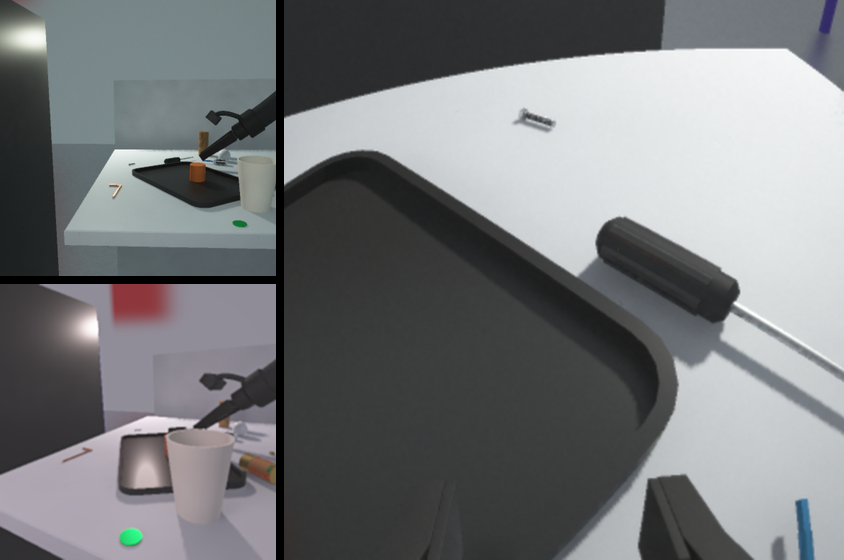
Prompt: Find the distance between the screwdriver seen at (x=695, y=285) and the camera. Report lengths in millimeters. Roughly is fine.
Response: It's roughly 166mm from the lens.

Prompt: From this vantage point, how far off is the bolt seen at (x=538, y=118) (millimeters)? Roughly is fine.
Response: Approximately 261mm.

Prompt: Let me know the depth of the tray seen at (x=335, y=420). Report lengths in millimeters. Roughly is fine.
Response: 145mm or so.

